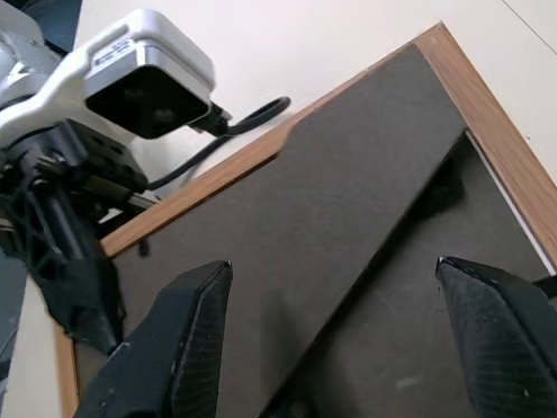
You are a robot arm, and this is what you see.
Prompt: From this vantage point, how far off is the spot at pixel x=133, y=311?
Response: 15.3 centimetres

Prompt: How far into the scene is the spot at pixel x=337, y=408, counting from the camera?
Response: 11.5 centimetres

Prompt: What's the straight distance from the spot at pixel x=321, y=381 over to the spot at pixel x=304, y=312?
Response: 1.9 centimetres

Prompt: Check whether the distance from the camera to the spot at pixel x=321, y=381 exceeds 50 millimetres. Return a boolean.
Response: true

